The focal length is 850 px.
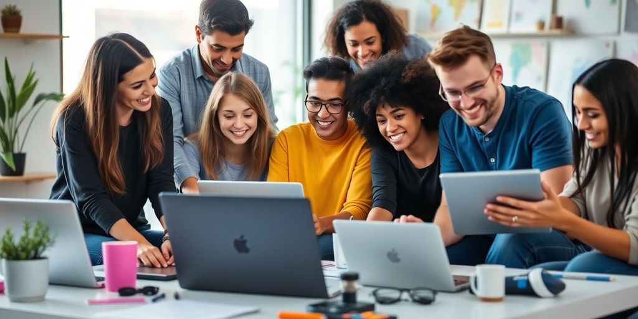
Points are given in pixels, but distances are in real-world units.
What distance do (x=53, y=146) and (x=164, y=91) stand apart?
4.27 ft

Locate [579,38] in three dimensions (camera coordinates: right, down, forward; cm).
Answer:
(160, -74, 522)

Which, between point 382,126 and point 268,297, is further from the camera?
point 382,126

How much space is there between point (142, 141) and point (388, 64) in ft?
3.02

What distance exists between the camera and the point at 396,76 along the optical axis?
9.87 ft

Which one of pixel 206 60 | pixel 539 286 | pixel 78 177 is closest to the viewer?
pixel 539 286

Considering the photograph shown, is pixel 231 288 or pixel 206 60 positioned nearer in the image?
pixel 231 288

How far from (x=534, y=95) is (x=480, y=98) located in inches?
9.3

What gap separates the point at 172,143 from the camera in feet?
10.1

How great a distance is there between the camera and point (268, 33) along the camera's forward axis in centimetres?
612

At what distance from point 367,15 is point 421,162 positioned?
1105 mm

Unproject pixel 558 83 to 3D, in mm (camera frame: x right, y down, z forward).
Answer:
(1505, -480, 5328)

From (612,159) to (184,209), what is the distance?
45.8 inches

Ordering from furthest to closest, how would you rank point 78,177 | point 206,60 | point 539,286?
1. point 206,60
2. point 78,177
3. point 539,286

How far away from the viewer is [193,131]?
3557mm

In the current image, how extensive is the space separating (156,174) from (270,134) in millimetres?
587

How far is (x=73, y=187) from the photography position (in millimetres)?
2816

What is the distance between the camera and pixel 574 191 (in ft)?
7.80

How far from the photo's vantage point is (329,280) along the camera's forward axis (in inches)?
78.9

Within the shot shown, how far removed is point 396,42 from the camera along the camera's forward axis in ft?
12.9

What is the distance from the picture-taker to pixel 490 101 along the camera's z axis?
2.55 m

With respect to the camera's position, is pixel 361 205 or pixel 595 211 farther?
pixel 361 205

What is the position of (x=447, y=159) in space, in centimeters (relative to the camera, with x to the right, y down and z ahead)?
(43, 0, 281)
